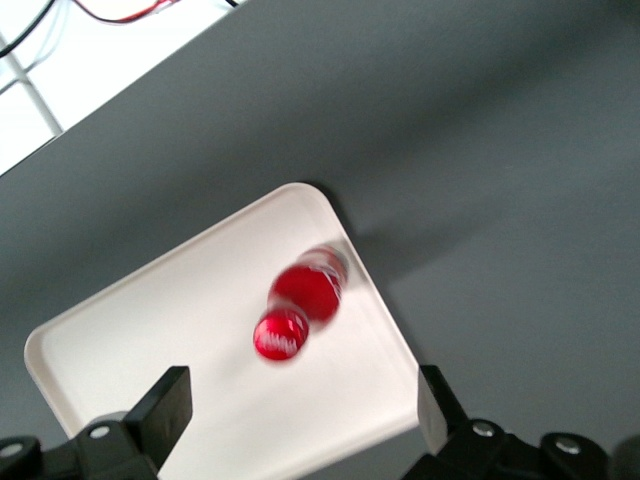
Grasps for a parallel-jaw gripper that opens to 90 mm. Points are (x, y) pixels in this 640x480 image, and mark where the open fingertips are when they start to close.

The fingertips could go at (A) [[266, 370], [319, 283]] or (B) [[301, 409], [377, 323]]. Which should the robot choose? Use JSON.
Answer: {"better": "A", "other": "misses"}

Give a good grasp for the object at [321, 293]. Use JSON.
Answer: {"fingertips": [[291, 263], [308, 379]]}

